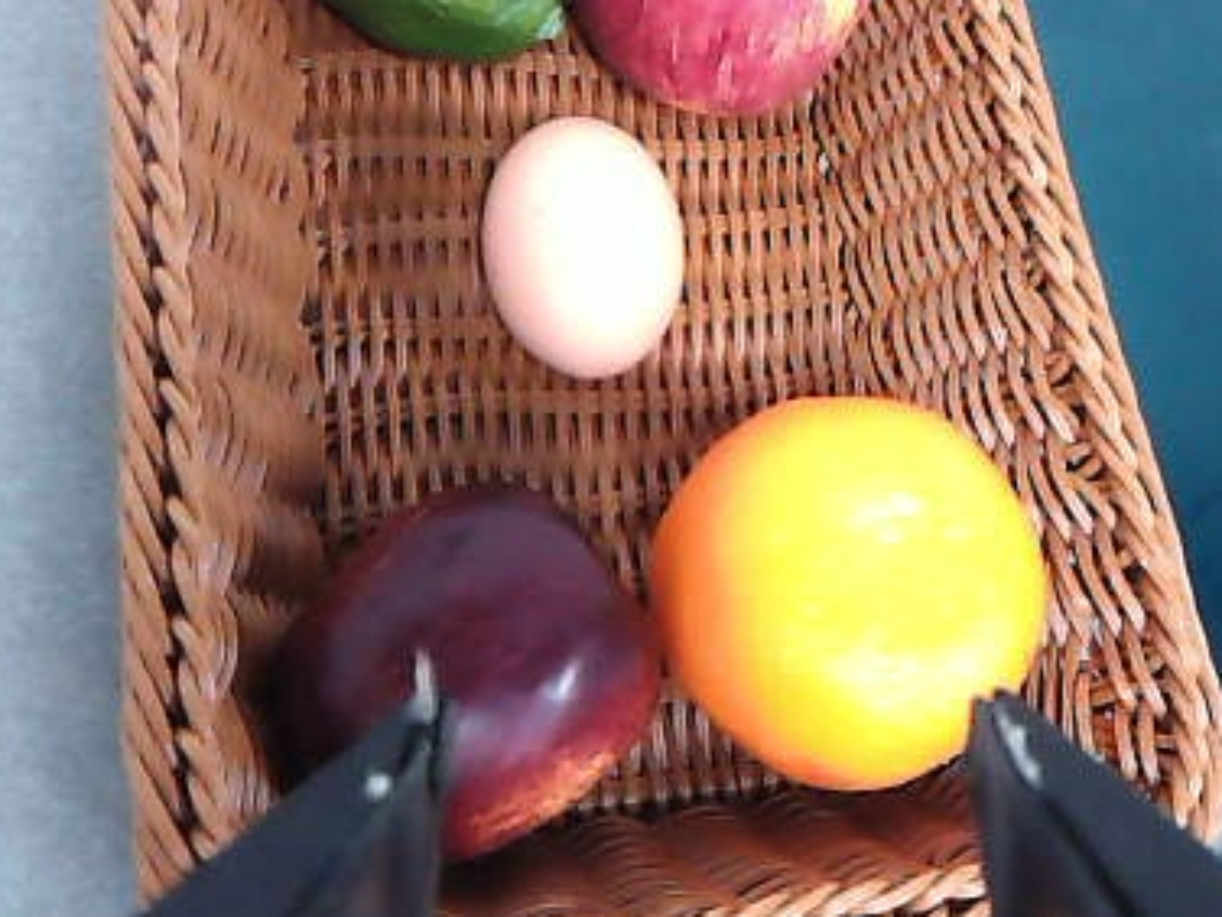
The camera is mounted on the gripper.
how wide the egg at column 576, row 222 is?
My estimate is 4.2 cm.
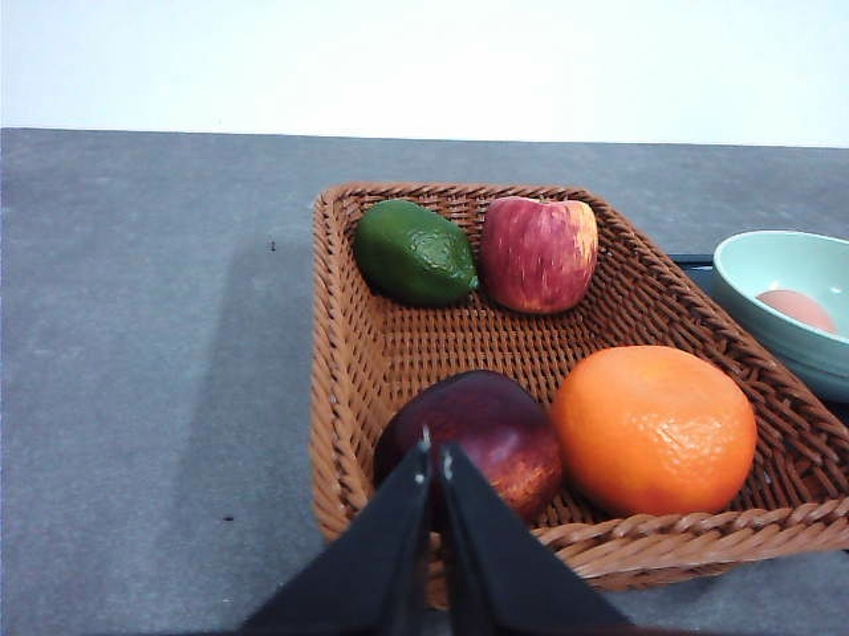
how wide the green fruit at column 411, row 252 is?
My estimate is 5.6 cm.
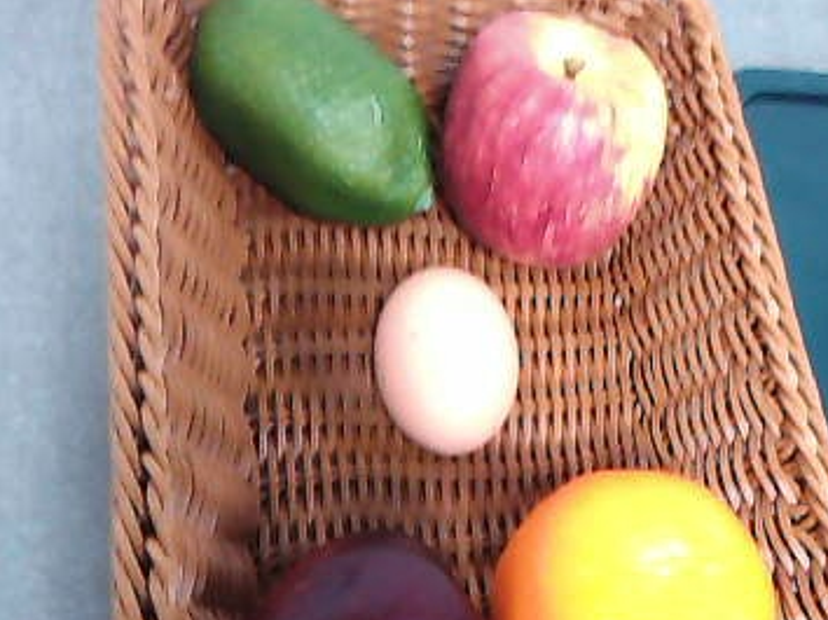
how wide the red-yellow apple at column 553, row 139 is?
My estimate is 6.6 cm.
